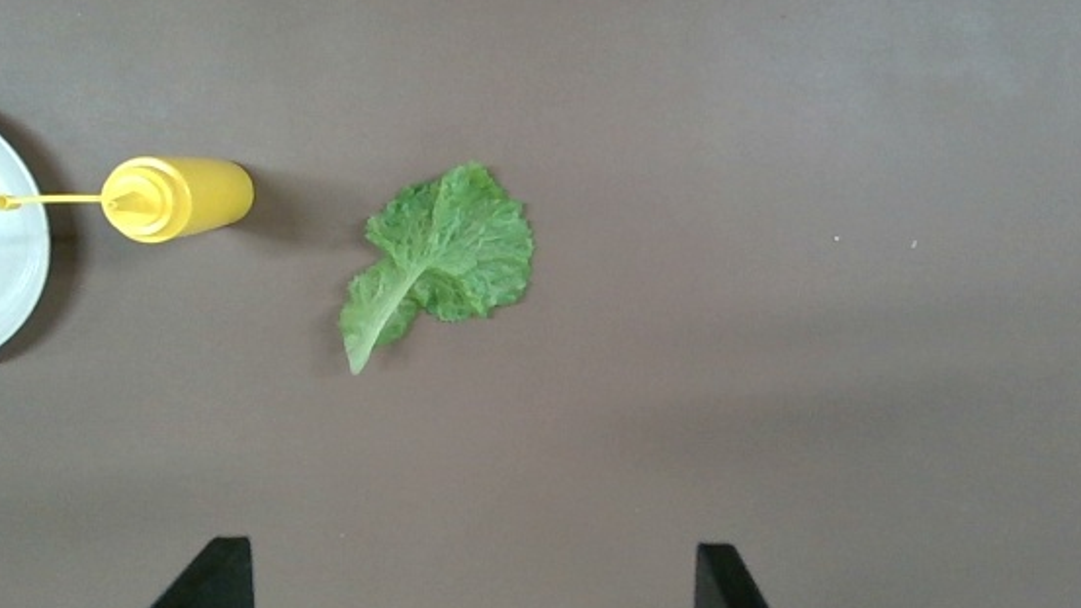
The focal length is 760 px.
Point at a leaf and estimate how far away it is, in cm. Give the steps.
Pixel: (454, 237)
Edges: (349, 294), (524, 217)
Apparent span = sqrt((524 - 349)^2 + (294 - 217)^2) = 191 px
True span: about 14.2 cm
Distance from the camera = focal length * true span / apparent span = 760 * 14.2 / 191 = 56.5 cm
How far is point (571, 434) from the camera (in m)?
0.605
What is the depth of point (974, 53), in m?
0.585
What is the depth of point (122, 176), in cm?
41.1
